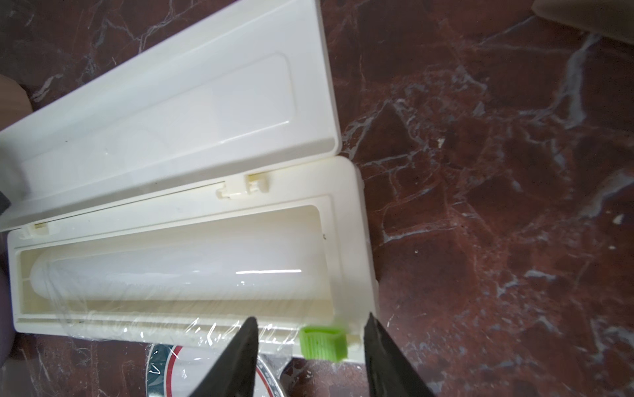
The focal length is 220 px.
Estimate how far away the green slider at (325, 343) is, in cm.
10.1
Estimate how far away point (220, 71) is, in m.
0.11
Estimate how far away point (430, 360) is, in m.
0.16
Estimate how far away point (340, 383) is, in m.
0.19
